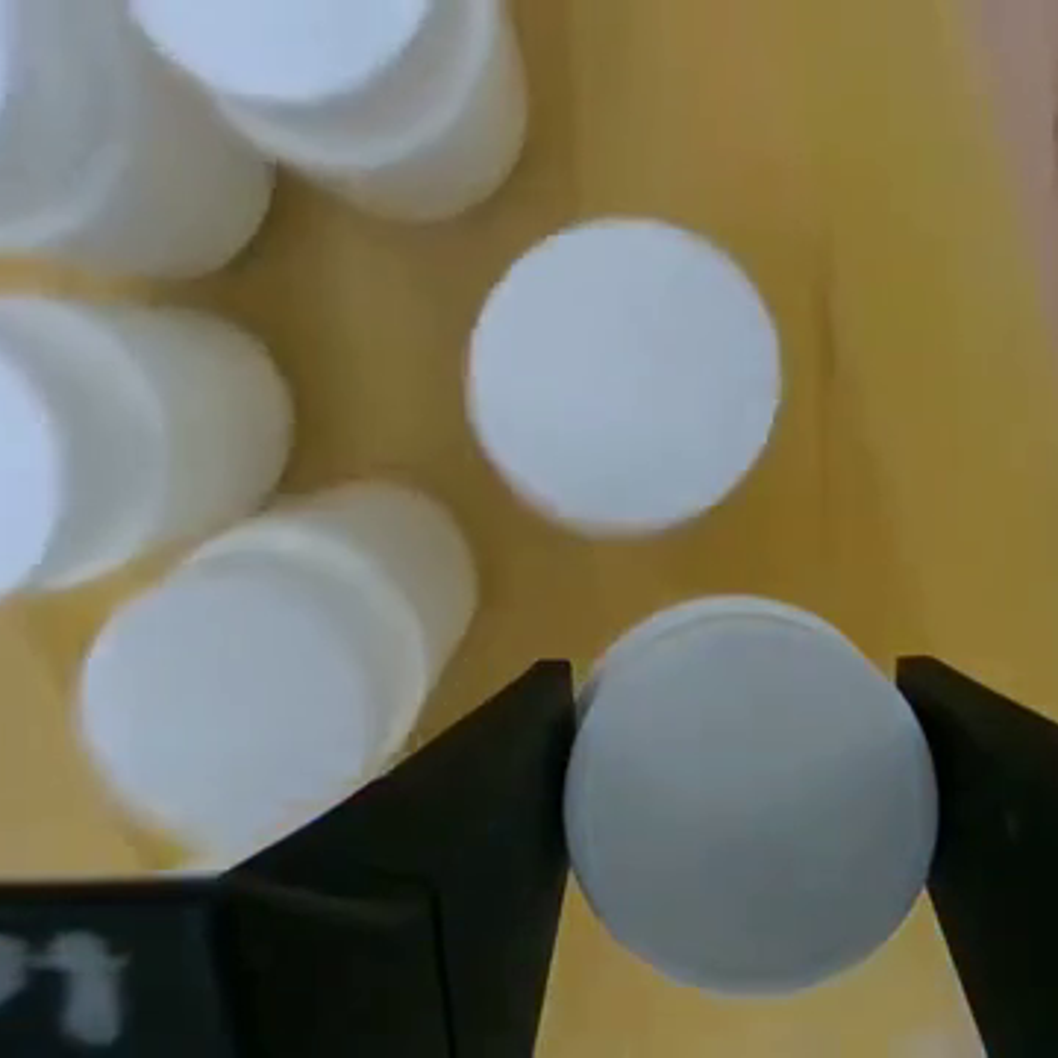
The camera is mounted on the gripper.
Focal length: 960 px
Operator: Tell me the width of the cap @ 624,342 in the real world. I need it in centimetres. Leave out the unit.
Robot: 3.5
